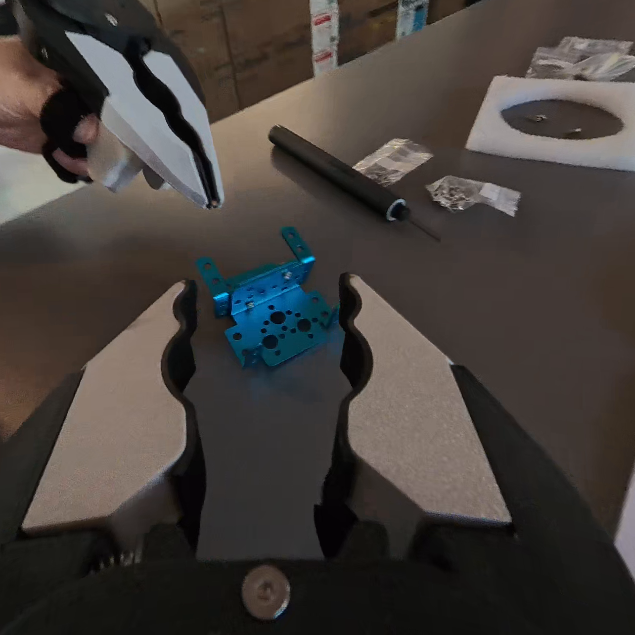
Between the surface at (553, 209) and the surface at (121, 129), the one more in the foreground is the surface at (121, 129).
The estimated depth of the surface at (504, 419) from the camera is 8.4 cm.
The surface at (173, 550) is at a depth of 5.6 cm.
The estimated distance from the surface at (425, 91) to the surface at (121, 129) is 32.5 cm.
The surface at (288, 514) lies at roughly 15.9 cm from the camera.
